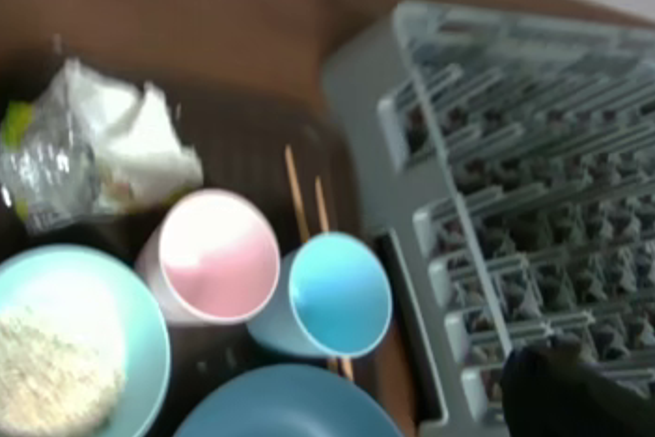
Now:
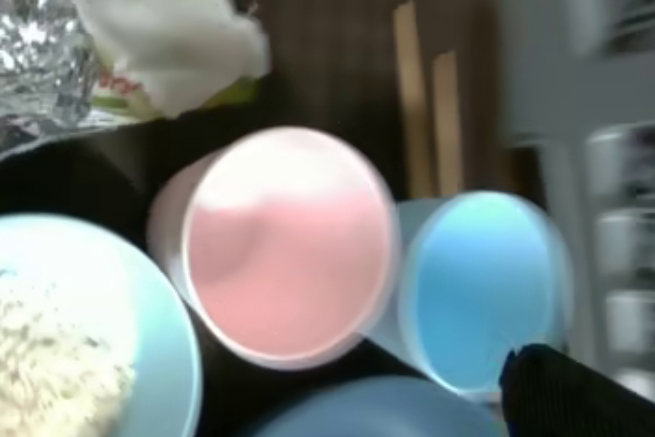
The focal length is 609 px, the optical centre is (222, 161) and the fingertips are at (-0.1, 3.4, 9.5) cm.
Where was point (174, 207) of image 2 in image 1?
[150, 252]
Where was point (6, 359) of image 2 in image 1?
[43, 353]
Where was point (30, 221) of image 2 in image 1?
[64, 253]
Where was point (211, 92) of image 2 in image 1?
[168, 190]
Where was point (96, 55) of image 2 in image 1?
[101, 170]
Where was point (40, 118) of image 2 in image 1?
[69, 207]
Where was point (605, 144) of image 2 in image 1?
[421, 222]
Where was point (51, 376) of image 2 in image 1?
[72, 367]
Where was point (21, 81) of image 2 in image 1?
[56, 184]
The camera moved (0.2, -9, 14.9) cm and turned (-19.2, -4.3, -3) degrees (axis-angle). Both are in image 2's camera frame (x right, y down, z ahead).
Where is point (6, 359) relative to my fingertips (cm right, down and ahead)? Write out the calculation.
Same point in image 1: (43, 353)
Lens distortion: small
Corrected for the turn = (43, 353) rotated by (19.2, 4.3, 3) degrees = (95, 134)
Parallax in y = 134 − 359 = -225 px
Pixels from centre = 134 − 161 = -27 px
Depth = (focal length × move down − pixels from centre × move ahead) ÷ parallax = (609 × (-9) − (-27) × 14.9) ÷ (-225) = (-5481 − (-402.3)) ÷ (-225) = -5078.7 ÷ (-225) = 22.6 cm
Right of the camera = (x − centre x) × depth ÷ focal length = (6 − 222) × 22.6 ÷ 609 = -8.0 cm
Down from the camera = (y − centre y) × depth ÷ focal length = (359 − 161) × 22.6 ÷ 609 = 7.3 cm
Offset = (right, down, depth) − fingertips = (-8.0, 7.3, 22.6) − (-0.1, 3.4, 9.5) = (-7.9, 3.9, 13.1) cm
Would the fingertips close on that exact spot? no
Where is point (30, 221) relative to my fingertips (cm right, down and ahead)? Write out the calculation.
Same point in image 1: (64, 253)
Lens distortion: small
Corrected for the turn = (64, 253) rotated by (19.2, 4.3, 3) degrees = (112, 40)
Parallax in y = 40 − 221 = -181 px
Pixels from centre = 40 − 161 = -121 px
Depth = (focal length × move down − pixels from centre × move ahead) ÷ parallax = (609 × (-9) − (-121) × 14.9) ÷ (-181) = (-5481 − (-1802.9)) ÷ (-181) = -3678.1 ÷ (-181) = 20.3 cm
Right of the camera = (x − centre x) × depth ÷ focal length = (30 − 222) × 20.3 ÷ 609 = -6.4 cm
Down from the camera = (y − centre y) × depth ÷ focal length = (221 − 161) × 20.3 ÷ 609 = 2.0 cm
Offset = (right, down, depth) − fingertips = (-6.4, 2.0, 20.3) − (-0.1, 3.4, 9.5) = (-6.3, -1.4, 10.8) cm
Would the fingertips close on that exact spot? no
